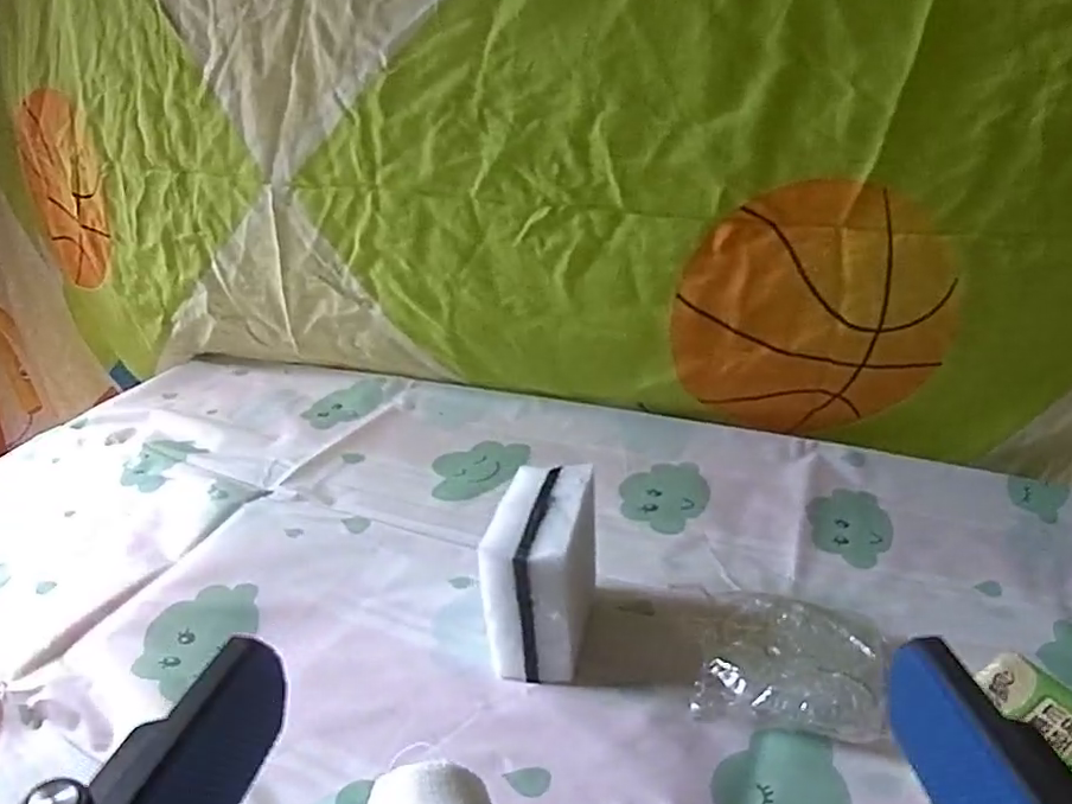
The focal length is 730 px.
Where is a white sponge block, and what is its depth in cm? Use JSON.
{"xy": [542, 538], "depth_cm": 22.0}
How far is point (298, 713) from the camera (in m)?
0.21
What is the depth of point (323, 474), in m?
0.36
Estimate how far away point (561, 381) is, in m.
0.42
